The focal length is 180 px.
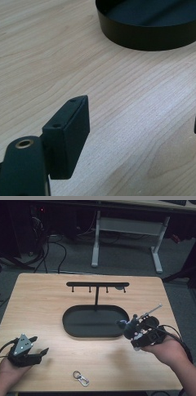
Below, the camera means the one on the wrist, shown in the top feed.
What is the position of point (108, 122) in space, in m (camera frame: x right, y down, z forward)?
(0.009, 0.021, 0.150)

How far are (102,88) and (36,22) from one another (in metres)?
0.18

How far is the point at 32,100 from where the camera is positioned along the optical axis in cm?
18.5

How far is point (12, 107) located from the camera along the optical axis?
18.5cm

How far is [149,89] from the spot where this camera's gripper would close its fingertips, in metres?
0.06

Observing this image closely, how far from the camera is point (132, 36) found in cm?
19.1

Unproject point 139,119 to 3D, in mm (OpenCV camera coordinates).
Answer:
(35, 18, 145)

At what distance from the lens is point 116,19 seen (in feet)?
0.80

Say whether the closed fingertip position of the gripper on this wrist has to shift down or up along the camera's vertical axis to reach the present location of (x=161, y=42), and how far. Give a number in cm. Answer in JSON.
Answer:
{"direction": "up", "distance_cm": 6.7}

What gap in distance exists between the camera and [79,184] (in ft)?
0.41

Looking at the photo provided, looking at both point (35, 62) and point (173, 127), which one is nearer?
point (173, 127)

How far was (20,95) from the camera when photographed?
193 mm

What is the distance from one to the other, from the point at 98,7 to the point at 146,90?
13.3 cm

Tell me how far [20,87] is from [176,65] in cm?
16.5

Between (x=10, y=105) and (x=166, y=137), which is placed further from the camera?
(x=10, y=105)

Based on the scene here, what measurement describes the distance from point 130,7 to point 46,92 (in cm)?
17.7

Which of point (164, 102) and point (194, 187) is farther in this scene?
point (164, 102)

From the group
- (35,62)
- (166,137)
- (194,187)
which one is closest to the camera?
(194,187)

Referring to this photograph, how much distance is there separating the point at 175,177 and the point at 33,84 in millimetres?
163

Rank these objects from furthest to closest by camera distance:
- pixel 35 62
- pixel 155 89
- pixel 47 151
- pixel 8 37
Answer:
pixel 8 37
pixel 35 62
pixel 155 89
pixel 47 151

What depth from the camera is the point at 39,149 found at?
0.07 m

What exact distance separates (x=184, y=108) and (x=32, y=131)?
0.13 metres

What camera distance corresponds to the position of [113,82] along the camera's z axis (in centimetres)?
17.7

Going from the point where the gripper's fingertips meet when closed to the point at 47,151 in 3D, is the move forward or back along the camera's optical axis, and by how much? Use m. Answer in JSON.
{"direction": "back", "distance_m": 0.037}

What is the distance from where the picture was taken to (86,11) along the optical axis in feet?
0.93

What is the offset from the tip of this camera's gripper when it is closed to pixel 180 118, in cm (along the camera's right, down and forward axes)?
(4.0, 1.1, 2.7)

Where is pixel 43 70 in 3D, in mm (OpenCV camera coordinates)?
(-60, -31, 211)
